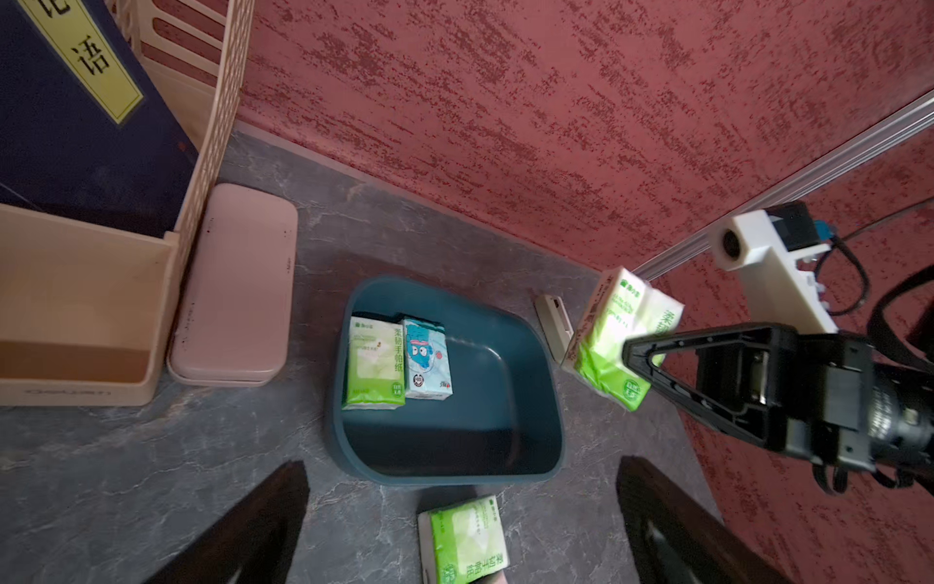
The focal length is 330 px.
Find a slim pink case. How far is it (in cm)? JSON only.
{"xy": [235, 309], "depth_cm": 24.7}
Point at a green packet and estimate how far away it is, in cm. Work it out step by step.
Pixel: (462, 540)
Edge pixels: (420, 552), (503, 533)
Size in pixels = √((503 - 420)² + (552 - 533)²) = 85 px
Real size ≈ 7.5 cm
Distance = focal length × real size / size in pixels = 330 × 7.5 / 85 = 29.1 cm
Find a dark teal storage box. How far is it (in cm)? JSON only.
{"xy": [488, 434], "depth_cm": 36.4}
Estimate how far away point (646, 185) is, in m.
0.589
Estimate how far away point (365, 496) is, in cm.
26.9
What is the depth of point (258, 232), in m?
0.285
